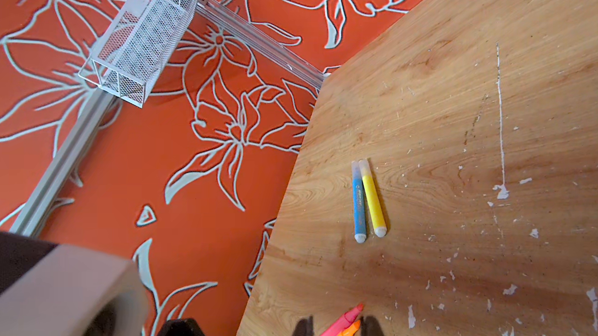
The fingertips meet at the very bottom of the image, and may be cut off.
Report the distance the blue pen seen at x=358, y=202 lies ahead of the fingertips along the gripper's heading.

30.6 centimeters

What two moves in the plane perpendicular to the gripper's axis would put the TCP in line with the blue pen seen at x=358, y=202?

Right 3.4 centimeters, down 16.7 centimeters

